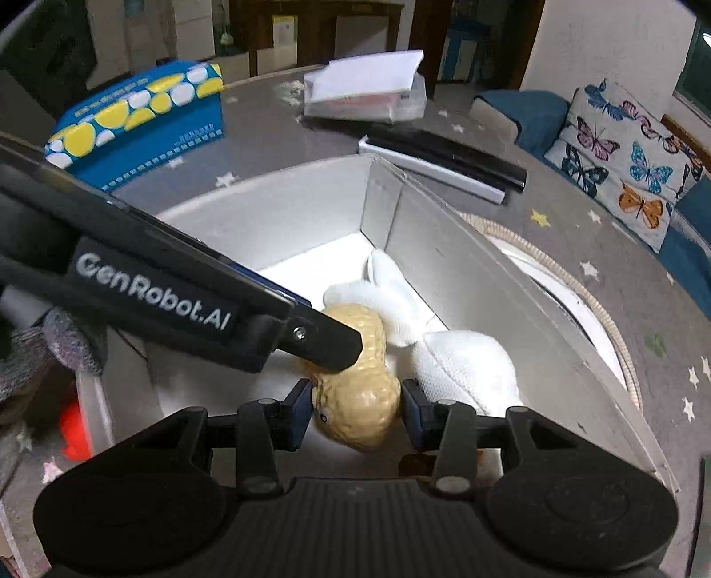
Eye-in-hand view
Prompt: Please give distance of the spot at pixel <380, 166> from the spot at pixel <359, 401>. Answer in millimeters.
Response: 147mm

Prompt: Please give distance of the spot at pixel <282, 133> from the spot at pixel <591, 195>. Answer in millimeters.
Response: 1216mm

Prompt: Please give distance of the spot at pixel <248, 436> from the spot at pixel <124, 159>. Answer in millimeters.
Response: 352mm

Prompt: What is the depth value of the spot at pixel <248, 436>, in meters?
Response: 0.075m

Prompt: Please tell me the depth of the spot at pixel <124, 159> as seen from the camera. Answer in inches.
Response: 10.5in

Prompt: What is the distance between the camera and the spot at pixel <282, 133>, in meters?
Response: 0.351m

